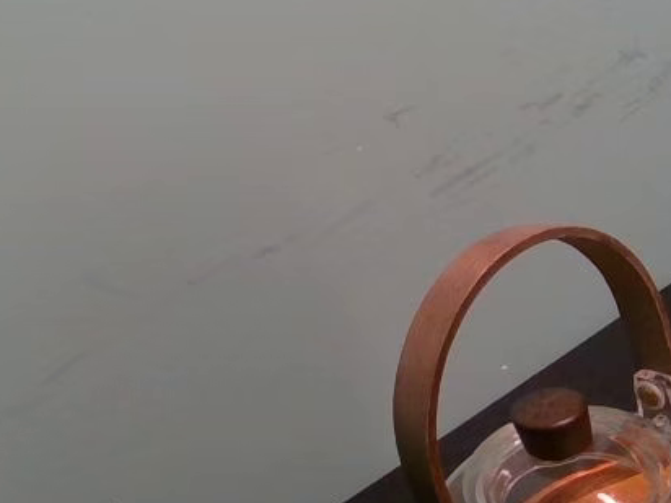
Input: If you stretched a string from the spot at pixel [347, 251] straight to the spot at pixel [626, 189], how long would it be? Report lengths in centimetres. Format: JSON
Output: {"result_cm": 22.3}
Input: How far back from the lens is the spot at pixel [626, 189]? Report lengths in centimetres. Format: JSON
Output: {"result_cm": 49.3}
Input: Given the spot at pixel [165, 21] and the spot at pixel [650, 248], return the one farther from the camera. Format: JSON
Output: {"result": "spot at pixel [650, 248]"}
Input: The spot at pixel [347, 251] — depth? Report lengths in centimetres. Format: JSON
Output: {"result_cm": 42.7}
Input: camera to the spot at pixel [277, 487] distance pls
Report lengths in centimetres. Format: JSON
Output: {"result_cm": 44.3}
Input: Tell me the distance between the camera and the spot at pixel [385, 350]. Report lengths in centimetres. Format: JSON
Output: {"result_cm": 44.9}
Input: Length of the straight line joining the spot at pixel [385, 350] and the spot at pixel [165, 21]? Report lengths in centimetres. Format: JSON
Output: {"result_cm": 25.4}
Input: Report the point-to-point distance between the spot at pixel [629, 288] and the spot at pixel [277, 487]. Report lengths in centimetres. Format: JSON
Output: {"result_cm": 29.0}
